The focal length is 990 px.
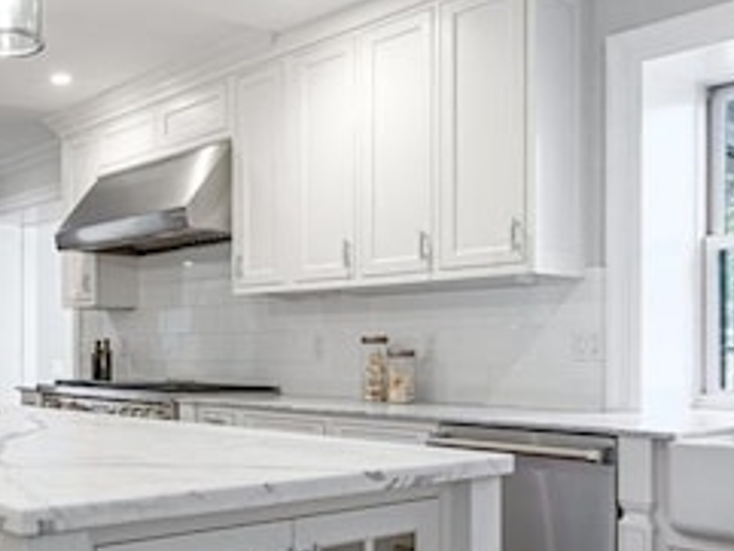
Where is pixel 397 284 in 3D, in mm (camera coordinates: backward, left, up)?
(-3896, -96, -41)

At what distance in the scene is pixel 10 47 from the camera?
7.30ft

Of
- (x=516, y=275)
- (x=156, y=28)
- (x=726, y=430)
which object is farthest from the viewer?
(x=156, y=28)

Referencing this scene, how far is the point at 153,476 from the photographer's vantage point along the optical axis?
143cm

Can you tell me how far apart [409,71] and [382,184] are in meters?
0.42

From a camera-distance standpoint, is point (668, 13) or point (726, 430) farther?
point (668, 13)

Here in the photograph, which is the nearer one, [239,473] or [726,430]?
[239,473]

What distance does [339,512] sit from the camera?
5.20 ft

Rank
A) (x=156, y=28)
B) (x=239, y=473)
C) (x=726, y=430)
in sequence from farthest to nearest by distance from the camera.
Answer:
1. (x=156, y=28)
2. (x=726, y=430)
3. (x=239, y=473)

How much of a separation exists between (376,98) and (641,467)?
1.80 meters

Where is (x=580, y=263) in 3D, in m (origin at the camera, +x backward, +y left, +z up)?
(-3.60, -0.69, 0.03)

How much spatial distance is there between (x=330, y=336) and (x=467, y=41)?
140 centimetres

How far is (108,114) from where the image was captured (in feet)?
17.4

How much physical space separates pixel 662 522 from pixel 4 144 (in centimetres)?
490

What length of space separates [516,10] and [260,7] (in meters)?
1.00

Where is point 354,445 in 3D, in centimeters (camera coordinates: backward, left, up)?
(-189, 3, -32)

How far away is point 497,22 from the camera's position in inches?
142

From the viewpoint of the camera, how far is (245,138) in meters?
4.52

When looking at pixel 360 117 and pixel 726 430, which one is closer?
pixel 726 430

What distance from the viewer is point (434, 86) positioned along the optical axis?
12.4 ft

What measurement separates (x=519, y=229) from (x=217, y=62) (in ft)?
6.05

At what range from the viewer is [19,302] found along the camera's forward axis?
7364mm

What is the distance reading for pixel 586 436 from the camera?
290cm
